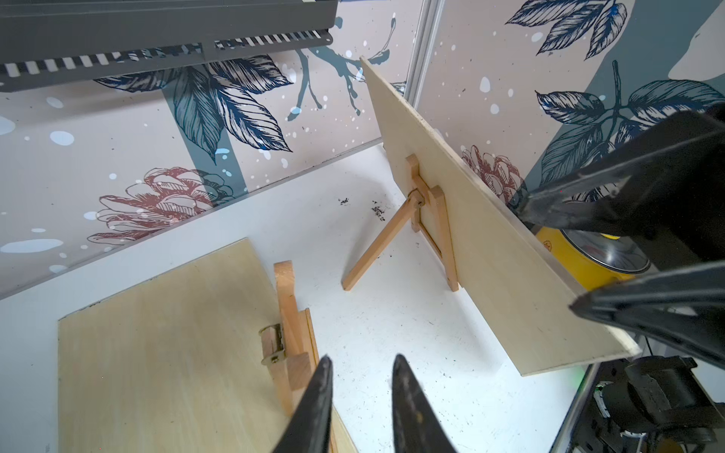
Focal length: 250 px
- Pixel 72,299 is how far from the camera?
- 42.8 centimeters.
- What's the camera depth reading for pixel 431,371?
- 42.8 centimeters.
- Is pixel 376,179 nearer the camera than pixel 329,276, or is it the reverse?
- Pixel 329,276.
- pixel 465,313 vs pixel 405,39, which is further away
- Pixel 405,39.
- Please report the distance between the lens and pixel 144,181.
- 49.9 centimeters.
